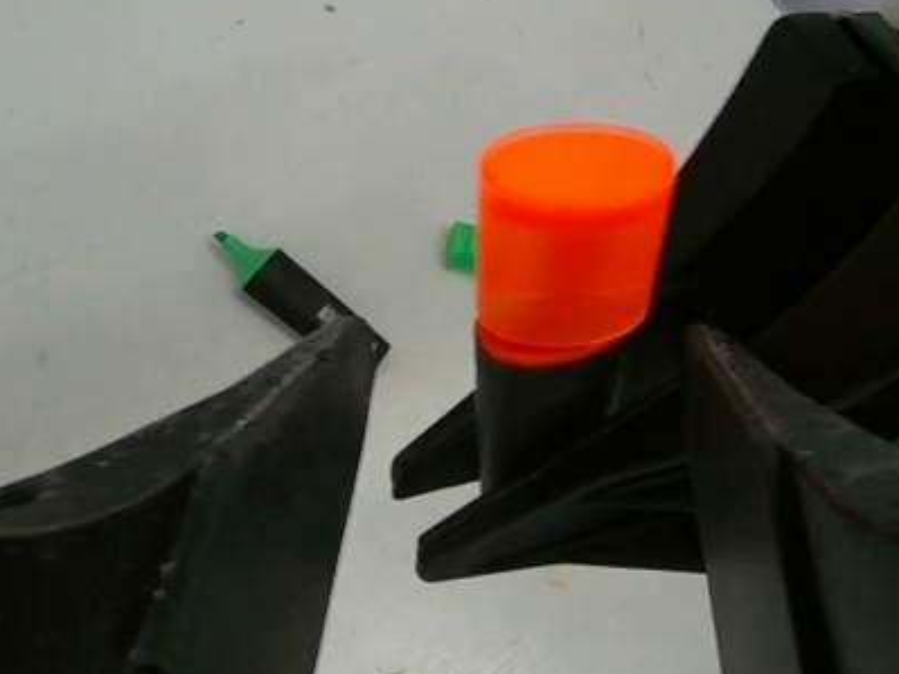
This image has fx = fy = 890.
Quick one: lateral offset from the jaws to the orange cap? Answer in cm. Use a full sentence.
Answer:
Laterally, the orange cap lies away from the gripper tips by 0.8cm to the right.
